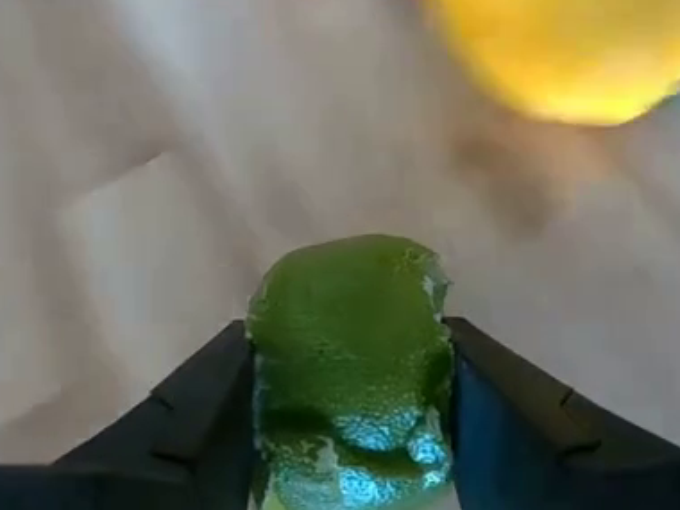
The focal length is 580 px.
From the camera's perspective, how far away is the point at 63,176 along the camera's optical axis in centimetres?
16.5

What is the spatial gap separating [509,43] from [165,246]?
10.1 cm

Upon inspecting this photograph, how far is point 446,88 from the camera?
0.164 meters

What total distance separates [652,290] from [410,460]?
0.084m

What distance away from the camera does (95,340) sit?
0.147 meters

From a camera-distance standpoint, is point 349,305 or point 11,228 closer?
point 349,305

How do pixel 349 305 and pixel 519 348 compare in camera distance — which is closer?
pixel 349 305

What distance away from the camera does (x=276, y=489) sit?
91 mm

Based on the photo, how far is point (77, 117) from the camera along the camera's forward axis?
6.73 inches

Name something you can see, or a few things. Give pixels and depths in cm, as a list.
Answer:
- green lime (348,371): 9.2 cm

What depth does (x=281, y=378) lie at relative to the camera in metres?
0.093

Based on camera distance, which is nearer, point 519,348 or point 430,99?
point 519,348

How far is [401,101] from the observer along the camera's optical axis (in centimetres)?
16.4

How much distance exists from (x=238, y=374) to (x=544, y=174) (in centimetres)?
10.6

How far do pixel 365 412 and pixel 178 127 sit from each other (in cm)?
11.1

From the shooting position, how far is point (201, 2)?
182 millimetres

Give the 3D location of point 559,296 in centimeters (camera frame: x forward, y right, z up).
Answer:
(14.3, 5.2, -1.0)

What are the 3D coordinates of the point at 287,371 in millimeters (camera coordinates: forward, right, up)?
(93, -9, -19)
